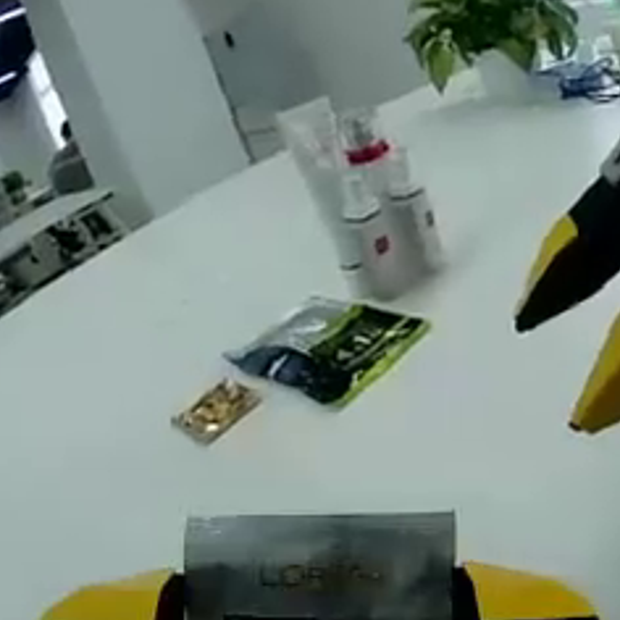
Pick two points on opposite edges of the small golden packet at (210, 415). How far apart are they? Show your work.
Physical size ≈ 6.2 cm
Opposite edges: (188, 435), (246, 386)
Apparent size = √((246 - 188)² + (435 - 386)²) = 76 px
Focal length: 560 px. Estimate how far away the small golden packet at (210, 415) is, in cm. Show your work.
Depth = focal length · physical size / apparent size = 560 · 6.2 / 76 = 45.7 cm
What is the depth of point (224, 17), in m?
3.272
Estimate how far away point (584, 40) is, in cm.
104.9
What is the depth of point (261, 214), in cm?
90.7
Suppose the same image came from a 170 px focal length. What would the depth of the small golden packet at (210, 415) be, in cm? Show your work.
Depth = focal length · physical size / apparent size = 170 · 6.2 / 76 = 13.9 cm
